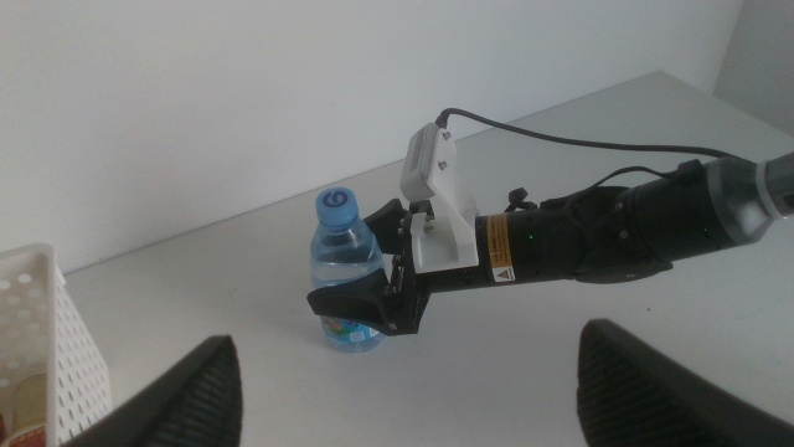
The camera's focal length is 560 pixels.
The bottle located at x=345, y=250 needs to end up where the blue cap located at x=338, y=205 is; how far left/right, up/down and forward/back should it go by the camera's axes?
Answer:
0.5 cm to the left, 3.5 cm up and 0.9 cm back
width of the blue cap located at x=338, y=205 more than 2 cm? (yes/no)
Answer:
yes
